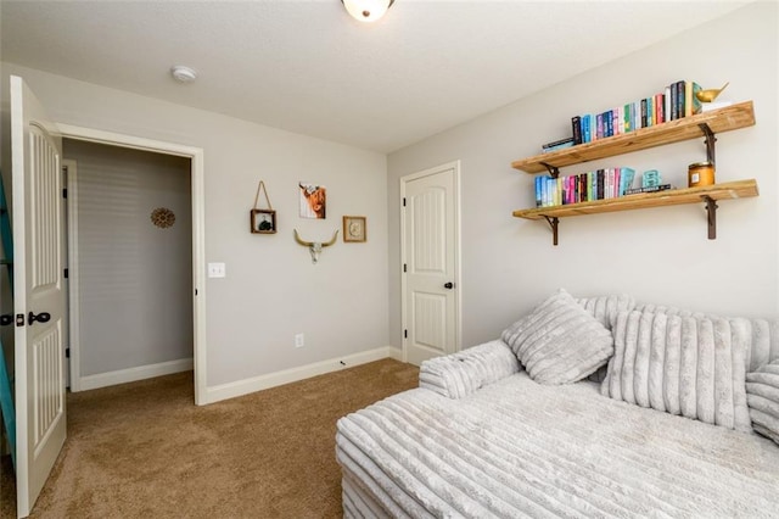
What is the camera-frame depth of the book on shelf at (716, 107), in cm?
161.7
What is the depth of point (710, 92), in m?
1.638
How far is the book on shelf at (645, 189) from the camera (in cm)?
182.6
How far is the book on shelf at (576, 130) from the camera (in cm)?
214.3
